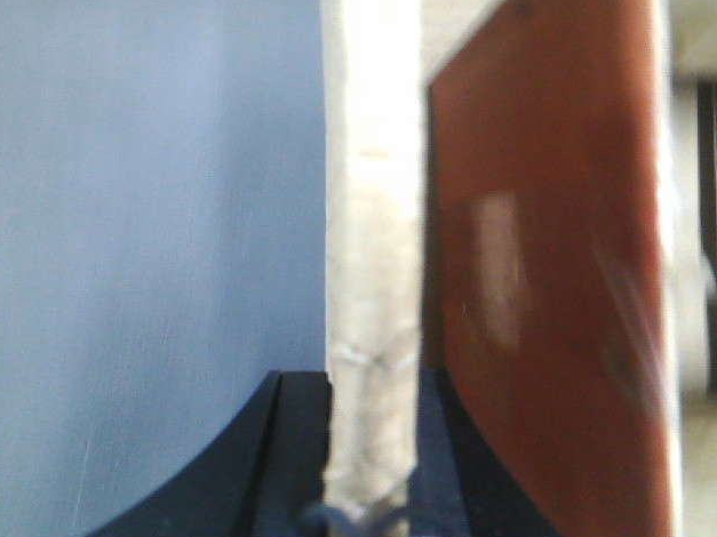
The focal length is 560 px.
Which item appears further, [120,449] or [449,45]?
[120,449]

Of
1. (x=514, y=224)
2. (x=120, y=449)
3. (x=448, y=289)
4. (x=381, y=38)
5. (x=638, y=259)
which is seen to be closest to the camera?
(x=381, y=38)

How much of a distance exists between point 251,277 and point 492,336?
21.8 cm

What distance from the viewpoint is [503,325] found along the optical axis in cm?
18.5

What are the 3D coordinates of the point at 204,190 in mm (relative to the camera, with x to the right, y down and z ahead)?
(-107, -55, 390)

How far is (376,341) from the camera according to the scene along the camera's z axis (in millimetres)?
85

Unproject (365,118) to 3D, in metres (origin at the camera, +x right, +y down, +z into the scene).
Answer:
(0.001, -0.022, 0.083)

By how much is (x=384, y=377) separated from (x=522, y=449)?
114mm

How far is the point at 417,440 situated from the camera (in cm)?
9.3

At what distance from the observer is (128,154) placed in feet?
1.28

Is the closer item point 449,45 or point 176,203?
point 449,45

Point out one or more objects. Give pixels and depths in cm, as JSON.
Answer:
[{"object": "box", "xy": [372, 225], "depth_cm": 8.4}]

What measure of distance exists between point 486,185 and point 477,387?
0.07 m

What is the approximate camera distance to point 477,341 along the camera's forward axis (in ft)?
0.68

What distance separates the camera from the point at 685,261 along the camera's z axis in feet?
0.85

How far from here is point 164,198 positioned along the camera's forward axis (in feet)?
1.27

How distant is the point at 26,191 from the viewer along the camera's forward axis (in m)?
0.37

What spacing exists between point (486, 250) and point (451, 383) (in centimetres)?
9.0
